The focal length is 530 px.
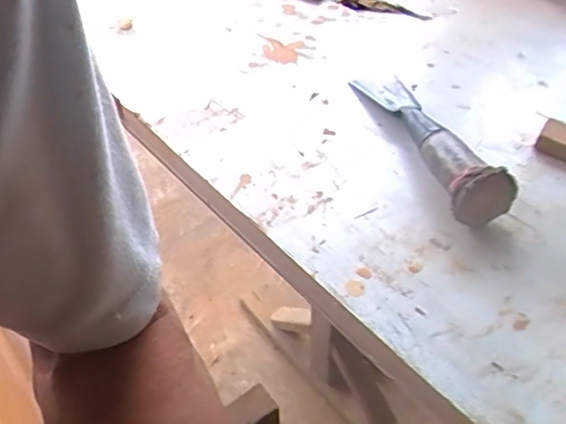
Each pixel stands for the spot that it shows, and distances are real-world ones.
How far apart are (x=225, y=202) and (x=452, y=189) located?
0.196 metres

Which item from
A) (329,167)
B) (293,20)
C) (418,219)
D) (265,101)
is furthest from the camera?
(293,20)

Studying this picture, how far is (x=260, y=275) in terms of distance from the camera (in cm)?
145.8

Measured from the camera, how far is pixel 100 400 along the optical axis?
249mm

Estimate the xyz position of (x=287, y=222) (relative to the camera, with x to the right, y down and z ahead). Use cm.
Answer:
(0.4, 0.9, 45.4)

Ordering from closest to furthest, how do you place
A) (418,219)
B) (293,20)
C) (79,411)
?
(79,411)
(418,219)
(293,20)

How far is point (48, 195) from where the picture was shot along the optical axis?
195 mm

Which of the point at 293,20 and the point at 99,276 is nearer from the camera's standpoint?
the point at 99,276

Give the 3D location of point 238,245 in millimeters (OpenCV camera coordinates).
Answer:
(-131, 98, 1545)

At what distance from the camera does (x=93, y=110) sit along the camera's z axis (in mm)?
193

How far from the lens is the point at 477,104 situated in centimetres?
57.9

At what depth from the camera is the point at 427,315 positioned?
390 mm

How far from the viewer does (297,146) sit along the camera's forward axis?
1.719 ft

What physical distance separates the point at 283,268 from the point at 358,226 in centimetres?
7.2

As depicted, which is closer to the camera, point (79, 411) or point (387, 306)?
point (79, 411)

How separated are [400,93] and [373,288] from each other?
0.245 m

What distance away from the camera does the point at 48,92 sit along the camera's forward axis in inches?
7.26

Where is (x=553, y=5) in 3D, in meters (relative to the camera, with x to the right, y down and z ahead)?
(0.384, -0.293, 0.754)

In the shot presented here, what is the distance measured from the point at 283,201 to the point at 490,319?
19.4 cm

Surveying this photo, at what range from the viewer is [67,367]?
264 millimetres

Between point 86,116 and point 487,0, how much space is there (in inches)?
27.17

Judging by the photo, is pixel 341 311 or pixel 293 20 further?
pixel 293 20

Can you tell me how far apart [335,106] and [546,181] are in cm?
22.2
